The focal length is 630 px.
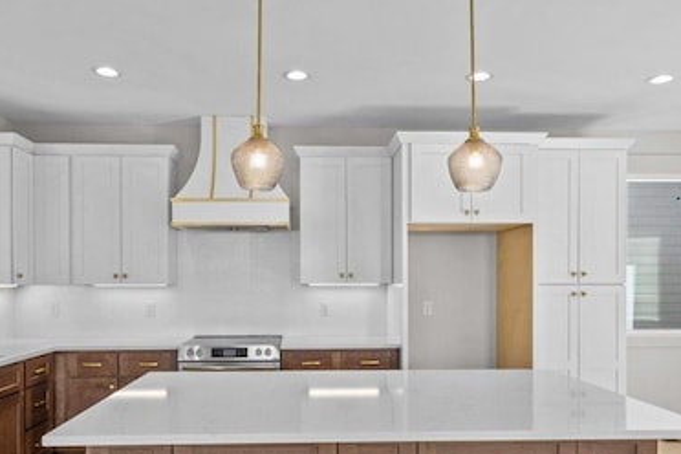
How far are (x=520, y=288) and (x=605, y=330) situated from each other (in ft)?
2.21

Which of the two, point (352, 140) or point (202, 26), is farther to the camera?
point (352, 140)

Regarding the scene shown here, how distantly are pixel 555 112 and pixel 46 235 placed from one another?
3.89 m

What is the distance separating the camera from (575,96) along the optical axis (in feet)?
14.5

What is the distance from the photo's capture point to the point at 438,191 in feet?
14.8

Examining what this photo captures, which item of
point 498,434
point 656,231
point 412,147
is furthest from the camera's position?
point 656,231

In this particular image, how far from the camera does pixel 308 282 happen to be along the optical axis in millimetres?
4780

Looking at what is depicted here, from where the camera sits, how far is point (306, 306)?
5.08 meters

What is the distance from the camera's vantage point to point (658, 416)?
2106 mm

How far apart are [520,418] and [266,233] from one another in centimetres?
332

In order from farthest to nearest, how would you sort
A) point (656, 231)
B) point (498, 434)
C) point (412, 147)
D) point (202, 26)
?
point (656, 231)
point (412, 147)
point (202, 26)
point (498, 434)

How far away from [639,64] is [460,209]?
1.38 metres

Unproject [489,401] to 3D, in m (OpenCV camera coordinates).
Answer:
(0.56, 0.66, 2.33)

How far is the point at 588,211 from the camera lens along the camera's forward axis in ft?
15.5

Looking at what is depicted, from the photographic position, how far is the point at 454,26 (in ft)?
10.5

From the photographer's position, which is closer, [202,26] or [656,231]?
[202,26]

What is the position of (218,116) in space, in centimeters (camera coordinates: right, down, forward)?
(-91, -81, 475)

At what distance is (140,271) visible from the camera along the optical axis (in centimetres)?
471

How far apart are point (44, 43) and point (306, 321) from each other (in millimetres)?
2744

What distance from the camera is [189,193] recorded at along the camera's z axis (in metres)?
4.53

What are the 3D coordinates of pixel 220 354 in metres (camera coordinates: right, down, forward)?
(-0.84, 0.89, 4.31)

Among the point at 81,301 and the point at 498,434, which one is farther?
the point at 81,301

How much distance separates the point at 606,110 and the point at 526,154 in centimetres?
73
